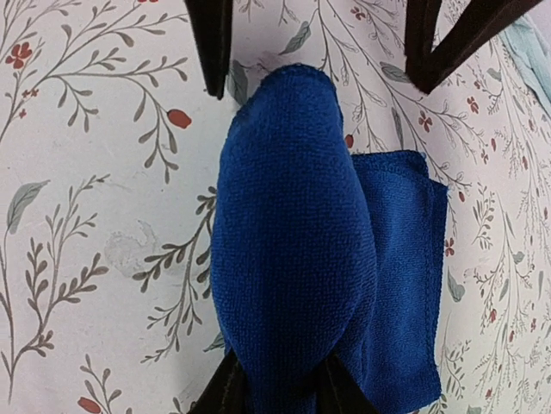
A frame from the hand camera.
Point (285, 11) appears at a camera distance of 15 cm.
The vector from point (471, 287) to point (285, 11) has a length of 22 cm.
Compared with point (171, 195), point (471, 287) is farther from the lens by 6 cm.
In this image, the depth of point (336, 179) is roughly 8 cm.
Point (379, 248) lies at roughly 13 cm from the camera.
For point (393, 247) versus point (296, 134), closer to the camera is point (296, 134).
